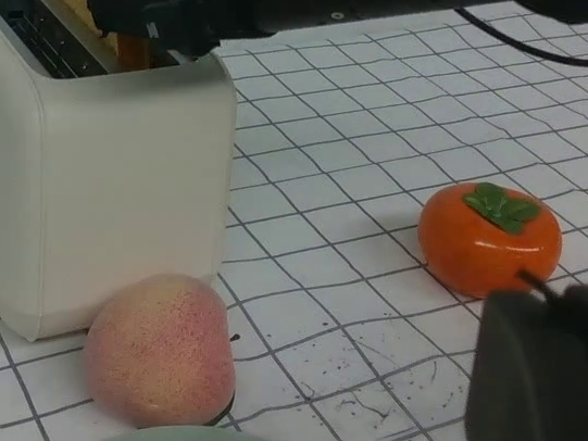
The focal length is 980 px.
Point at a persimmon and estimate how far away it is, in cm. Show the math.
Position in the image: (488, 227)
Edge pixels: (420, 240), (561, 240)
Size in the image = 561 - 420 = 141 px
Actual size: about 8.6 cm
Distance from the camera = focal length * actual size / size in the image = 980 * 8.6 / 141 = 59.8 cm
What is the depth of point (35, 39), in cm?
53.6
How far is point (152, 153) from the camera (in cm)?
50.0
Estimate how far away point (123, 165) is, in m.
0.494
